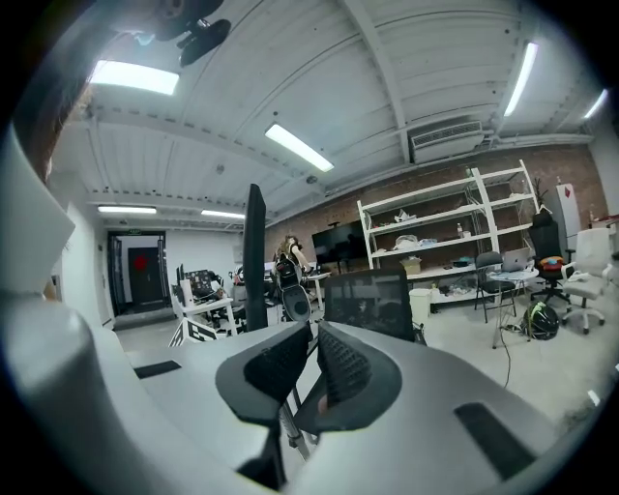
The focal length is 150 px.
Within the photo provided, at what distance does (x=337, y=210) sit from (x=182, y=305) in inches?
142.87

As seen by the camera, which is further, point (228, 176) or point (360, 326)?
point (228, 176)

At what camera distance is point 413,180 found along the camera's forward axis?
254.9 centimetres

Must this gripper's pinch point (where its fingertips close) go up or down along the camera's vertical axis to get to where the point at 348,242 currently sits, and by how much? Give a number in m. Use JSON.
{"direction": "up", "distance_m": 0.241}

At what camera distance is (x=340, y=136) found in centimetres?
205.9

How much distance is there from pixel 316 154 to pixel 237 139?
1.229m

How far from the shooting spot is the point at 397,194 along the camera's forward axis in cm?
277.5

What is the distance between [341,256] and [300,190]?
210.8 centimetres

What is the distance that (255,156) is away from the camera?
207.1cm

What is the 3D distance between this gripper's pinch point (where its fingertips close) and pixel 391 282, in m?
0.779

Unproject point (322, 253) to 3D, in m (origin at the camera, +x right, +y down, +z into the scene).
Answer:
(0.212, 0.061, 3.400)

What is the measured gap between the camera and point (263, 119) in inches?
59.69

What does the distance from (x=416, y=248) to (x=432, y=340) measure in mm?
1368

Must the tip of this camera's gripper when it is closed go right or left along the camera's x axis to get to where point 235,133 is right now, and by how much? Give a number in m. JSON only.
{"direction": "left", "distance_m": 1.111}

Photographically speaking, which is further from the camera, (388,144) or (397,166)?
(397,166)

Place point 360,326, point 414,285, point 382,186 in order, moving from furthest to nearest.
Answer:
point 382,186, point 414,285, point 360,326

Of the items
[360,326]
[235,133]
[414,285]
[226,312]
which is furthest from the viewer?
[414,285]

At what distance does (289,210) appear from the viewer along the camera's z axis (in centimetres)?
462.9

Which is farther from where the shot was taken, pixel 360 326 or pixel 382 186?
pixel 382 186

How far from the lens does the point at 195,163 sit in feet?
6.284

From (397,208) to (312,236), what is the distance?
6.543 feet

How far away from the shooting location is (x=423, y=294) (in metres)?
1.780

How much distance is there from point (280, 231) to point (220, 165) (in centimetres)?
290.8

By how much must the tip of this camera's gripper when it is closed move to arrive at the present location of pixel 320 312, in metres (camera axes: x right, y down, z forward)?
(0.159, 1.260, 2.880)

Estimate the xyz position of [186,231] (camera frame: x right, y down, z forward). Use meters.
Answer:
(-4.420, -0.686, 4.132)

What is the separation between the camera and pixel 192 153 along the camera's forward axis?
1.677m

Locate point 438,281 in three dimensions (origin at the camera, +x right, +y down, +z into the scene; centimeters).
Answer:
(239.6, 58.6, 227.8)
